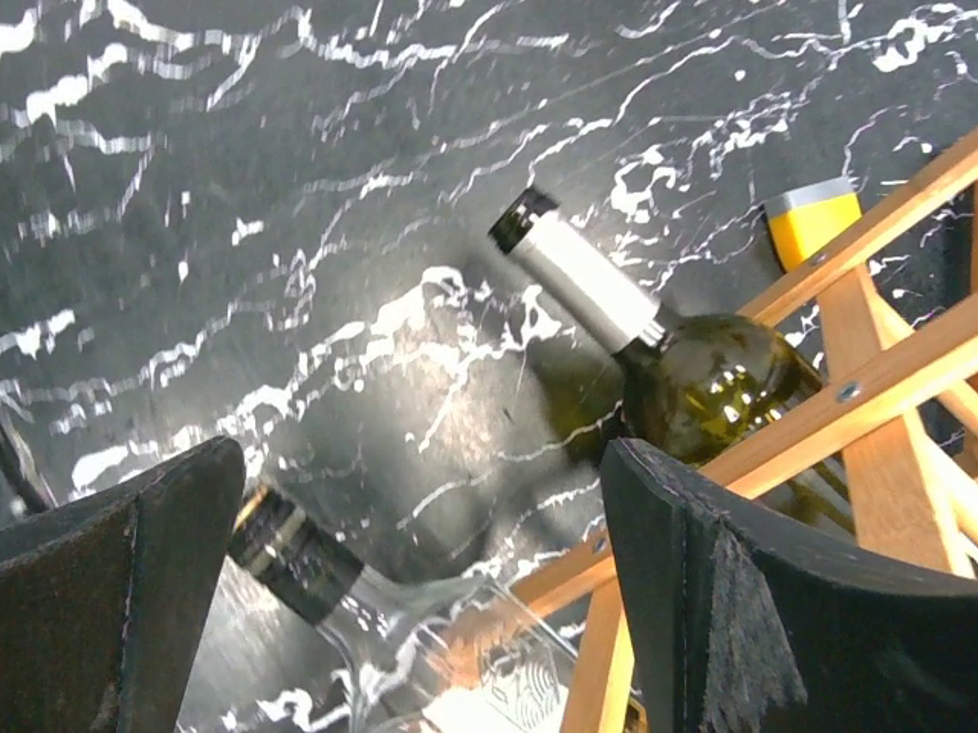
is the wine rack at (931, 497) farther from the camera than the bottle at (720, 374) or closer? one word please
closer
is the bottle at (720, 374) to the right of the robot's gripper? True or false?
True
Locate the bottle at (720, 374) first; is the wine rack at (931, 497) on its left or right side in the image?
right
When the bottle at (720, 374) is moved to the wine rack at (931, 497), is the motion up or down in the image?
down
